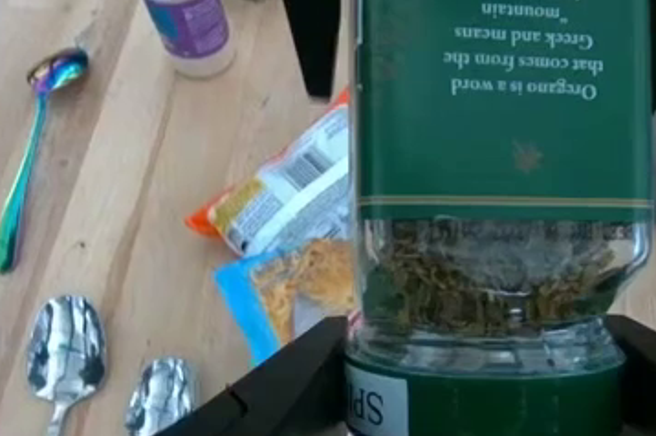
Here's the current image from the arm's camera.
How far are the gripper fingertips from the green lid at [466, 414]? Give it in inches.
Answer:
That's about 1.3 inches.
